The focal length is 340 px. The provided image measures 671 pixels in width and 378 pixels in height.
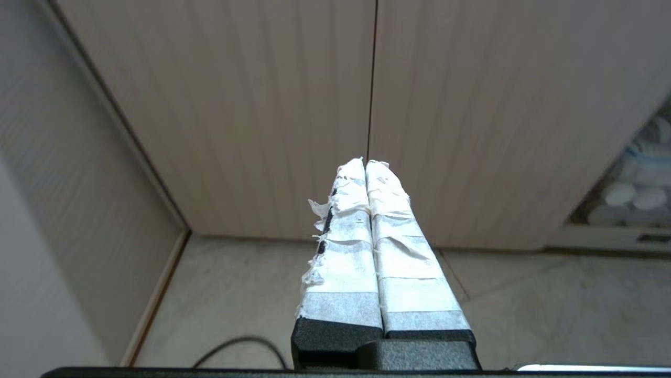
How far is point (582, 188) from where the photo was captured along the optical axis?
639 mm

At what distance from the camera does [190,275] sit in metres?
0.858

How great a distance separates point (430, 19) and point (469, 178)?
0.316 meters

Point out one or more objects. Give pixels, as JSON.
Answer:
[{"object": "black cable", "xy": [246, 339]}]

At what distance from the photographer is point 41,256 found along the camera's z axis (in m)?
0.507

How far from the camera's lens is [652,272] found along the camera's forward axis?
821mm

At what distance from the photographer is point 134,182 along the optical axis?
2.370 feet

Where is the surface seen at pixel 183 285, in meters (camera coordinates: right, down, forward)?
(-0.372, 0.221, 0.838)

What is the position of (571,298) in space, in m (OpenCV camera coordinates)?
(0.546, 0.238, 0.787)

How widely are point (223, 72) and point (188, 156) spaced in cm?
21.8

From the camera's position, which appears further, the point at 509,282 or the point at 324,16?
the point at 509,282

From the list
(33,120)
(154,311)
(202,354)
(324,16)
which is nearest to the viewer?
(324,16)

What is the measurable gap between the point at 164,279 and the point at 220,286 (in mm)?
135

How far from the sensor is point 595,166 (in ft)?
1.941

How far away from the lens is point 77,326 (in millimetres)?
578

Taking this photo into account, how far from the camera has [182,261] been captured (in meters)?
0.884

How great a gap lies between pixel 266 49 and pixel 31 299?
1.618 ft

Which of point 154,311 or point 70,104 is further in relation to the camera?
point 154,311
